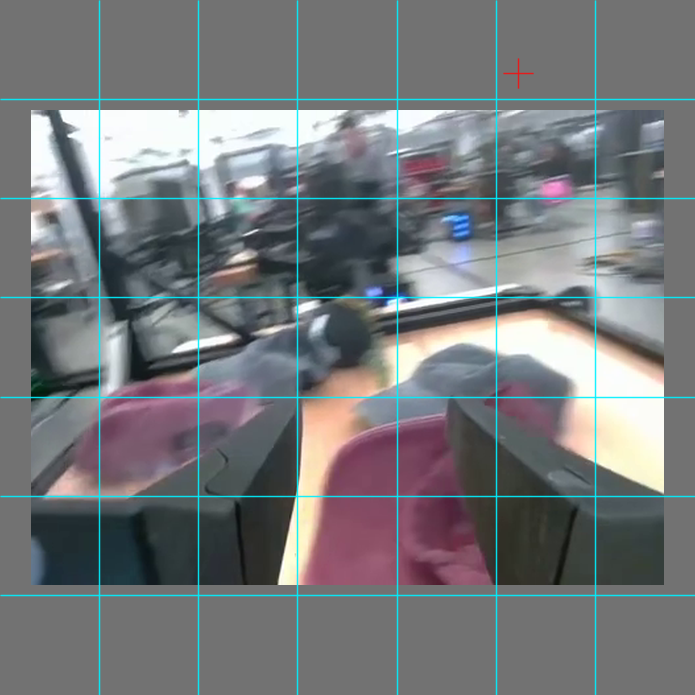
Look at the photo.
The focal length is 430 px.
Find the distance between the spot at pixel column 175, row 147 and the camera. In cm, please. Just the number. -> 338.4
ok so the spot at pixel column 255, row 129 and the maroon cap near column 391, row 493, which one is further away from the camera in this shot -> spot at pixel column 255, row 129
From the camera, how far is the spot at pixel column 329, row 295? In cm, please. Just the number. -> 70.8
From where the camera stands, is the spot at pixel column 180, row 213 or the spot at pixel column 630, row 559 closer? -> spot at pixel column 630, row 559
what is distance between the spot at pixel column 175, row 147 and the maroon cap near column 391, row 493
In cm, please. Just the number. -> 377.8
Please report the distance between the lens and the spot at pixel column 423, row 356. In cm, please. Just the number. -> 64.1
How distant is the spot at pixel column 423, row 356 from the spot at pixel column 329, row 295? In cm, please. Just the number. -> 18.5
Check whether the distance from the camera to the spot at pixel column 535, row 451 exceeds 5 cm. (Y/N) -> Y
